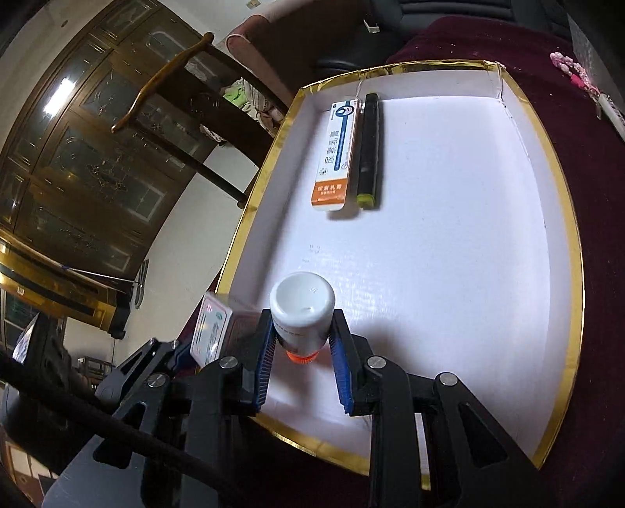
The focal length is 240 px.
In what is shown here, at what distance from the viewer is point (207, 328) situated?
0.126 m

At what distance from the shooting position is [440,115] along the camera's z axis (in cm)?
16.4

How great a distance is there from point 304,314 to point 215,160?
8.697 ft

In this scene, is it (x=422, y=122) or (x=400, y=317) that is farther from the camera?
(x=422, y=122)

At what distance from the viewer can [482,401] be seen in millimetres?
86

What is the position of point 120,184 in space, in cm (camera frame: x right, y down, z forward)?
(-201.1, -81.2, 204.7)

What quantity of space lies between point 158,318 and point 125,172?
1658mm

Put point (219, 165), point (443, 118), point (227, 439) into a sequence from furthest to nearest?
point (219, 165) > point (443, 118) > point (227, 439)

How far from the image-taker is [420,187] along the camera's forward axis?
15.4 centimetres

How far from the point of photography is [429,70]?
0.153m

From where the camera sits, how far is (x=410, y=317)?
0.130 metres

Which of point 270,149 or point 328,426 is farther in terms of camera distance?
point 270,149

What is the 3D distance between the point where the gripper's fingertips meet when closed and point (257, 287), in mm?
77

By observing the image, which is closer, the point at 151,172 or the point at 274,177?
the point at 274,177

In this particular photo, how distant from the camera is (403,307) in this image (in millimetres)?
134

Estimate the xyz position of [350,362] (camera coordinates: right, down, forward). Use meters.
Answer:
(0.018, 0.036, 0.076)

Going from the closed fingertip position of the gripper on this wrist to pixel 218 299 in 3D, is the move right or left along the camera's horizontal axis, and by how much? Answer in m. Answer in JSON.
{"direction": "left", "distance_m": 0.047}

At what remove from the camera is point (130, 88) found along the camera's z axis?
63.41 inches

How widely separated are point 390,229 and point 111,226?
3.023m

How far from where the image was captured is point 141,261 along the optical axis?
2543 millimetres

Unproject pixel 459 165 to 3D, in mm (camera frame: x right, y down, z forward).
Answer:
(120, -69, 142)

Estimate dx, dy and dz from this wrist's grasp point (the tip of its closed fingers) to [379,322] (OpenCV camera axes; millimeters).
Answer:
(47, 4, 9)

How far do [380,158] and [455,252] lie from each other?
3.98 inches

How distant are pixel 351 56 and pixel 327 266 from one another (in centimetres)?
112.3

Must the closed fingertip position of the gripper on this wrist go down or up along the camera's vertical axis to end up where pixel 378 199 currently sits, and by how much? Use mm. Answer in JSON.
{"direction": "up", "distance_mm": 80}

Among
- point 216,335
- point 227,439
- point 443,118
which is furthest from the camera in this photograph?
point 443,118

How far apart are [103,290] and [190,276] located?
5.849 ft
